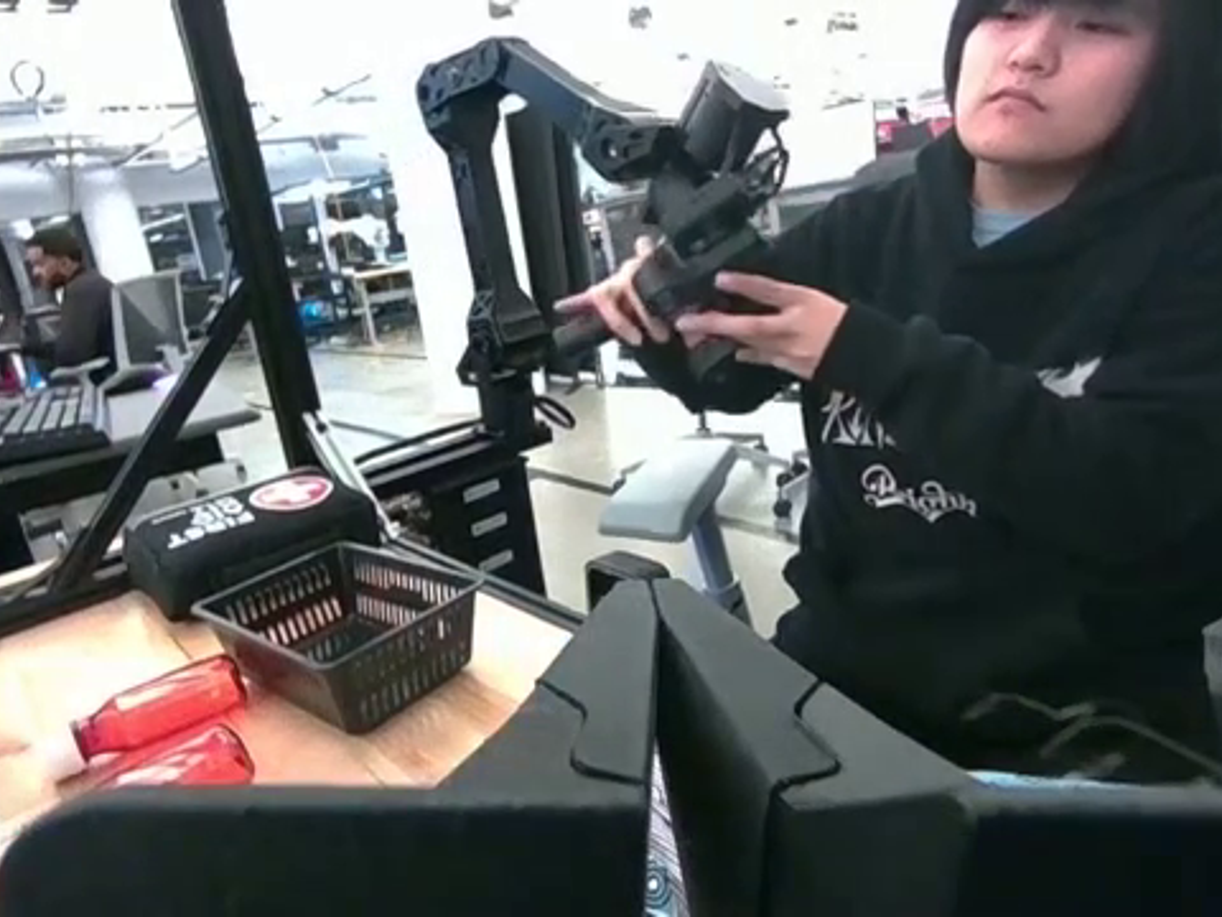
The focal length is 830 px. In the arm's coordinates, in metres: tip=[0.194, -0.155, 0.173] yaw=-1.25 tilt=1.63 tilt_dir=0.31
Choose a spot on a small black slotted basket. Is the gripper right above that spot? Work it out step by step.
Small black slotted basket: pixel (342, 663)
Spot straight below the gripper: below the image
Offset right in the image: about -0.157 m
Offset up in the image: about 0.282 m
Image right, in the arm's axes = (cos(yaw), sin(yaw)) = (cos(-1.25), sin(-1.25)) = (0.315, -0.949)
Image up, in the arm's axes = (-sin(yaw), cos(yaw)) = (0.949, 0.315)
Move = offset right * image right + offset up * image up = -0.157 * (0.315, -0.949) + 0.282 * (0.949, 0.315) = (0.218, 0.238) m
Goal = tip + move = (0.194, -0.155) + (0.218, 0.238) = (0.412, 0.083) m
Distance to move = sqrt(0.218^2 + 0.238^2) = 0.323 m
Lined up (within 0.02 m)? 0.323 >= 0.02, so no
